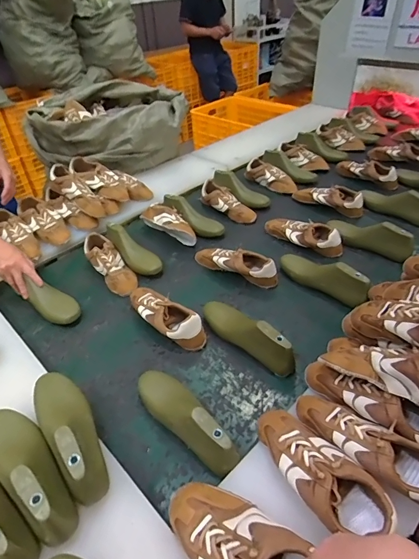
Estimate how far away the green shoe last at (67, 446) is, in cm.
62.7
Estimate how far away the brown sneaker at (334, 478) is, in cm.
55.8
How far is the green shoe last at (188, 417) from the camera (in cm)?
68.2
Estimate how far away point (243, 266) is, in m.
0.999
